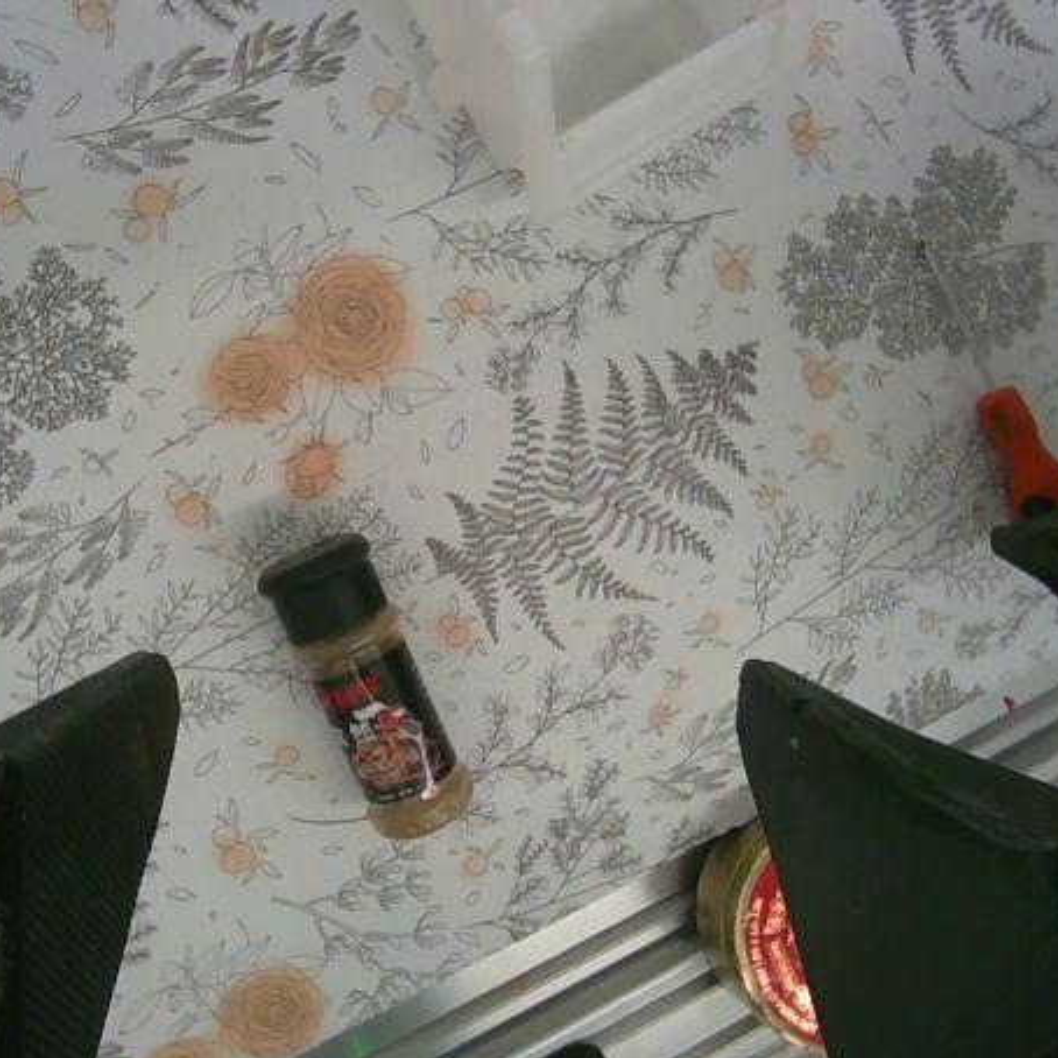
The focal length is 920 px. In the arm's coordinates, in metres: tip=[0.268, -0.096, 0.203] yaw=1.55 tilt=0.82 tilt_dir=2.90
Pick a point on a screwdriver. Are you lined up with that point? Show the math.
Screwdriver: pixel (1038, 483)
Where the gripper would land, going straight down: (350, 581)
Error right in the picture ≈ 0.293 m
Error up in the picture ≈ 0.033 m
Picture right, in the arm's axes = (cos(yaw), sin(yaw)) = (cos(1.55), sin(1.55)) = (0.021, 1.000)
Picture up, in the arm's axes = (-sin(yaw), cos(yaw)) = (-1.000, 0.021)
Move = error right · picture right + error up · picture up = 0.293 · (0.021, 1.000) + 0.033 · (-1.000, 0.021) = (-0.027, 0.294) m
Target = tip + move = (0.268, -0.096) + (-0.027, 0.294) = (0.241, 0.198) m
Distance to move = √((-0.027)² + 0.294²) = 0.295 m
Lined up (within 0.02 m)? 0.295 ≥ 0.02, so no
